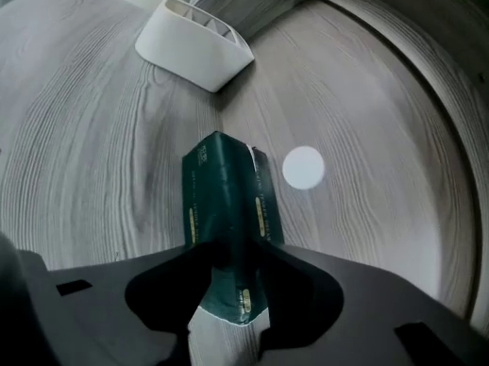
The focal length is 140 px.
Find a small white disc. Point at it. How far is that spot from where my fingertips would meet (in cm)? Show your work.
Where the fingertips would meet: pixel (231, 236), depth ≈ 10.7 cm
Small white disc: pixel (304, 167), depth ≈ 14.8 cm
Forward = object depth − fingertip depth = 14.8 − 10.7 = 4.1 cm
Right of the fingertips ≈ 7.7 cm
Down from the fingertips ≈ -5.6 cm
Total distance = √(forward² + right² + down²) = √(4.1² + 7.7² + (-5.6)²) = 10.4 cm
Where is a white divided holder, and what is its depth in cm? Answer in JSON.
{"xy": [195, 42], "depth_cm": 16.0}
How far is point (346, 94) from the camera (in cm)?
12.2
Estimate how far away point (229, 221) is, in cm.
10.5
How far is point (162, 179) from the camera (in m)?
0.14
